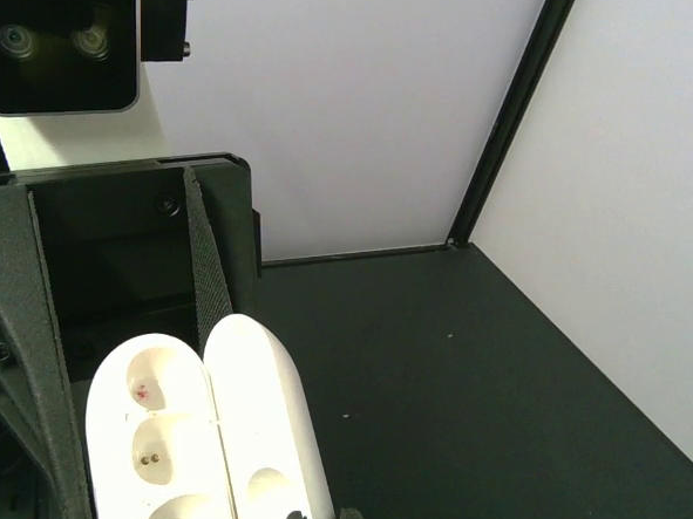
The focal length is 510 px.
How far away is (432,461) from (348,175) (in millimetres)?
457

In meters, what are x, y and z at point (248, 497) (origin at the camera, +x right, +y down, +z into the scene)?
(-0.020, 0.048, 0.102)

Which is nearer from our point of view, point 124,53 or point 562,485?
point 124,53

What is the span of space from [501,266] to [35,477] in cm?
78.2

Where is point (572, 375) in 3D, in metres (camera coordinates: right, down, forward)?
(0.320, 0.164, 0.741)

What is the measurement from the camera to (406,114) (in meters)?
0.806

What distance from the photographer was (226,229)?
0.531ft

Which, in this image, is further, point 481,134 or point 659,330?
point 481,134

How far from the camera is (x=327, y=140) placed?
2.539 feet

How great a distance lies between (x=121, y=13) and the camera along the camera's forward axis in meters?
0.126

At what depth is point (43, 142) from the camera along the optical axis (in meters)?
0.154

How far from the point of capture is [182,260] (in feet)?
0.540

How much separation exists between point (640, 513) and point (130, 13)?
68.3 centimetres

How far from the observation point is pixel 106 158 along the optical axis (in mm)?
163

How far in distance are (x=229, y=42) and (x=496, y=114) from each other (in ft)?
1.590

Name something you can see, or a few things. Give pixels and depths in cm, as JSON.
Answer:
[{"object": "lid", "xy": [260, 407], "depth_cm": 10.4}]

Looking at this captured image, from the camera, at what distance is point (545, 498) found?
1.853 feet

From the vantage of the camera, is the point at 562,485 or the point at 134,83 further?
the point at 562,485
